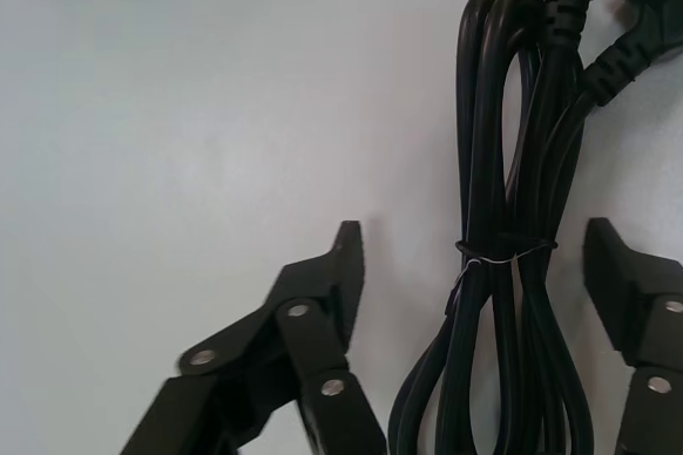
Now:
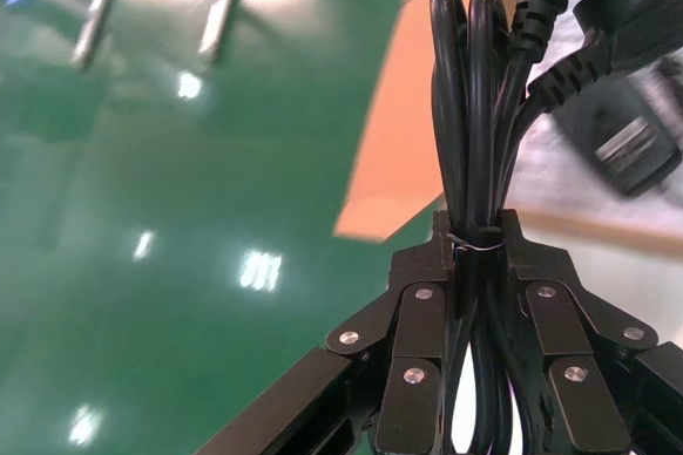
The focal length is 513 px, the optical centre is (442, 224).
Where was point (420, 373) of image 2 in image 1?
on the gripper
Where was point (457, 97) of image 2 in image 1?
moved
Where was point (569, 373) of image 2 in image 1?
on the gripper
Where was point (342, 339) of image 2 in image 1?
on the gripper
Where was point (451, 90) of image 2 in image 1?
moved
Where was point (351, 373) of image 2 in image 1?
on the gripper
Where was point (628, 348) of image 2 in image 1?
on the gripper
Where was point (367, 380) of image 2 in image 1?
on the gripper
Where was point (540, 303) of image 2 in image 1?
on the gripper
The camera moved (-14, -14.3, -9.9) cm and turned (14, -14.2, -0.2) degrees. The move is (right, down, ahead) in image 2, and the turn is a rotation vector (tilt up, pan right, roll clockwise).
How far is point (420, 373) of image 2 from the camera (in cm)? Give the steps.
Same point in image 1: it moves with the camera, so can't triangulate
Depth ≈ 9.5 cm
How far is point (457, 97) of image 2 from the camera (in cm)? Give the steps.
Same point in image 1: it moved, so can't triangulate
Depth ≈ 14.3 cm
